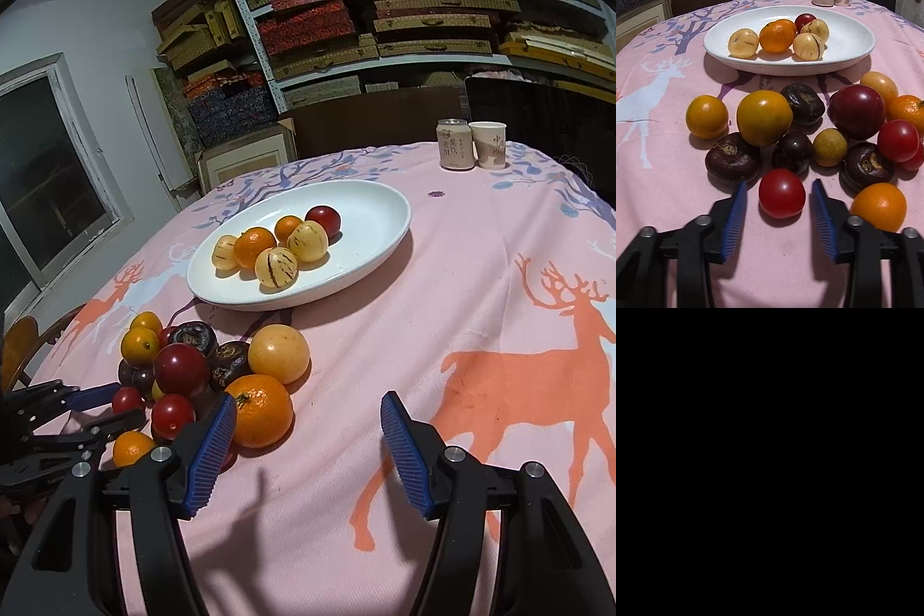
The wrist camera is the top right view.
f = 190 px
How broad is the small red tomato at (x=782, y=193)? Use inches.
1.1
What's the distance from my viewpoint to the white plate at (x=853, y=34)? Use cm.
27.3
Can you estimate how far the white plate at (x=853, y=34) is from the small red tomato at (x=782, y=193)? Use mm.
291
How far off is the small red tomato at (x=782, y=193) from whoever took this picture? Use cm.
10.8
